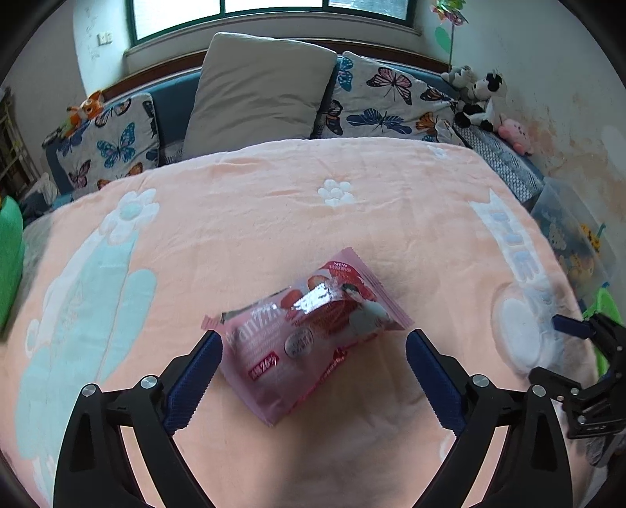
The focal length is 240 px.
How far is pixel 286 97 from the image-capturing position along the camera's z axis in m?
0.702

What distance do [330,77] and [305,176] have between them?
2.615ft

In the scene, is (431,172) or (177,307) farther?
(431,172)

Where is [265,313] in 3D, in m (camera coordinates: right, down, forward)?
(-0.028, 0.028, 0.139)

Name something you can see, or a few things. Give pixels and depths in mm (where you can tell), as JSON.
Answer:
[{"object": "clear toy box", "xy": [575, 238]}, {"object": "peach blanket", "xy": [273, 203], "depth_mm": 239}, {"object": "lid", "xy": [520, 328]}, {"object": "pink snack wrapper", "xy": [308, 332], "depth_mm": 134}]

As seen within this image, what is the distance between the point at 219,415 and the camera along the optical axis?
0.131 metres

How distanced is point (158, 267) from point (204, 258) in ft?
0.162

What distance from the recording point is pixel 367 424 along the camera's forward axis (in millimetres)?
131

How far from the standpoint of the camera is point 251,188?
0.825ft

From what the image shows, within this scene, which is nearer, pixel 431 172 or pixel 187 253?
pixel 187 253

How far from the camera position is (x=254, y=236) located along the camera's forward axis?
214 mm

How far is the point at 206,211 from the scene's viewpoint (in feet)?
0.762

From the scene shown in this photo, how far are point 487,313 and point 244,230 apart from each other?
0.240 meters

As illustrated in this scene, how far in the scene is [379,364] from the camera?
6.06 inches

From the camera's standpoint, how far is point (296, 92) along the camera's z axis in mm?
707

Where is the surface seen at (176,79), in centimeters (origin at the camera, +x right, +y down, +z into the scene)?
(-56.4, -77.4, 65.0)

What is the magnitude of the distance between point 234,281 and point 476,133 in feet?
4.003

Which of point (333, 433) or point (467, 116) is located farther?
point (467, 116)
